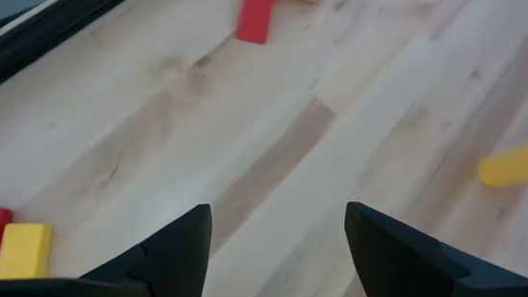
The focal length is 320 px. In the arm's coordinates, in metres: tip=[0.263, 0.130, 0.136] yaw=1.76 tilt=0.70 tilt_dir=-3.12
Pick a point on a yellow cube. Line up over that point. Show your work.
Yellow cube: at (25, 243)
Going straight down, the gripper lands at: (236, 249)
Error right in the image ≈ -0.147 m
Error up in the image ≈ 0.001 m
Image right, in the arm's axes = (cos(yaw), sin(yaw)) = (cos(1.76), sin(1.76)) = (-0.188, 0.982)
Image up, in the arm's axes = (-sin(yaw), cos(yaw)) = (-0.982, -0.188)
Move = error right · image right + error up · image up = -0.147 · (-0.188, 0.982) + 0.001 · (-0.982, -0.188) = (0.027, -0.145) m
Goal = tip + move = (0.263, 0.130) + (0.027, -0.145) = (0.290, -0.015) m
Distance to move = √(0.027² + (-0.145)²) = 0.147 m
Lined up to begin with (within 0.02 m)? 0.147 ≥ 0.02, so no
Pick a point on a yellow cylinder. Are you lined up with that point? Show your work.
Yellow cylinder: at (508, 169)
Going straight down, the gripper lands at: (236, 249)
Error right in the image ≈ 0.227 m
Error up in the image ≈ 0.064 m
Image right, in the arm's axes = (cos(yaw), sin(yaw)) = (cos(1.76), sin(1.76)) = (-0.188, 0.982)
Image up, in the arm's axes = (-sin(yaw), cos(yaw)) = (-0.982, -0.188)
Move = error right · image right + error up · image up = 0.227 · (-0.188, 0.982) + 0.064 · (-0.982, -0.188) = (-0.106, 0.211) m
Goal = tip + move = (0.263, 0.130) + (-0.106, 0.211) = (0.157, 0.341) m
Distance to move = √((-0.106)² + 0.211²) = 0.236 m
Lined up (within 0.02 m)? 0.236 ≥ 0.02, so no
